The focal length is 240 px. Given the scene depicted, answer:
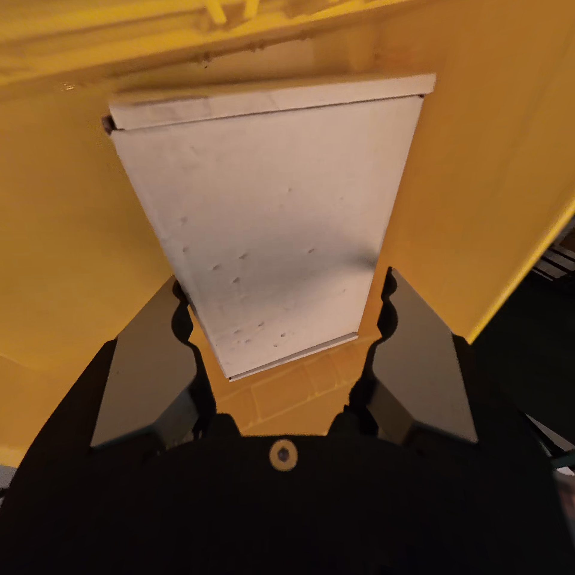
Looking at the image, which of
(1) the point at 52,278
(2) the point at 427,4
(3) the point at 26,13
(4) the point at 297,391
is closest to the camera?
(3) the point at 26,13

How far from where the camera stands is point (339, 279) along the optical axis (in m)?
0.140

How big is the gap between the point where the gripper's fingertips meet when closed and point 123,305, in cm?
11.0

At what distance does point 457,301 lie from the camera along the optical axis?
0.138 metres

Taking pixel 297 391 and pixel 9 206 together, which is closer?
pixel 9 206

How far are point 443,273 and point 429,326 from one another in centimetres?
6.4

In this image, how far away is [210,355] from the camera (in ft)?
0.667

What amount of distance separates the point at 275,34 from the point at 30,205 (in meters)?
0.127

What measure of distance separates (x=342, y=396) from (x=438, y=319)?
0.117 metres

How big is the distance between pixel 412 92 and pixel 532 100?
0.120ft

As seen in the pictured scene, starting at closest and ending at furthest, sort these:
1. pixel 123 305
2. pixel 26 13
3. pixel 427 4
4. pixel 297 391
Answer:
pixel 26 13, pixel 427 4, pixel 123 305, pixel 297 391

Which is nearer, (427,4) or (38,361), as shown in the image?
(427,4)

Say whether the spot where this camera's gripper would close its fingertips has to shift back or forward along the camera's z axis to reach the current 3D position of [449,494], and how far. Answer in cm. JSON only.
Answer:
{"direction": "back", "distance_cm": 10.8}

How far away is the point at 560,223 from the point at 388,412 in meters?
0.093

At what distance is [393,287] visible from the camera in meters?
0.113

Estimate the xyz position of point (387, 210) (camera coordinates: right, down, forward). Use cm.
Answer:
(5.0, -3.8, 12.0)

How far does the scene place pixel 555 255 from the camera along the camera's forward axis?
81.84 inches

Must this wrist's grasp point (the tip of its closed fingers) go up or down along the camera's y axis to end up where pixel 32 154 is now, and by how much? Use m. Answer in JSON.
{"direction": "up", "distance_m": 0.041}

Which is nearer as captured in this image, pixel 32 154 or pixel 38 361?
pixel 32 154

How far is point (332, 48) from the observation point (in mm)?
106

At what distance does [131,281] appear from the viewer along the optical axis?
0.150m

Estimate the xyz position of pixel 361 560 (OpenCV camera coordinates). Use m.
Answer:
(0.012, 0.043, 0.038)

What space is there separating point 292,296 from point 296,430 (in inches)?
4.19

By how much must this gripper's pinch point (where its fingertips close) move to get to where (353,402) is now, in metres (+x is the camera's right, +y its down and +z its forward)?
(0.049, 0.095, 0.018)

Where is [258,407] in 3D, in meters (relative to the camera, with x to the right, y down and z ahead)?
(-0.022, 0.093, 0.187)

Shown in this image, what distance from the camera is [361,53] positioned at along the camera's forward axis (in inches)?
4.35

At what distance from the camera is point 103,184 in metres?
0.114
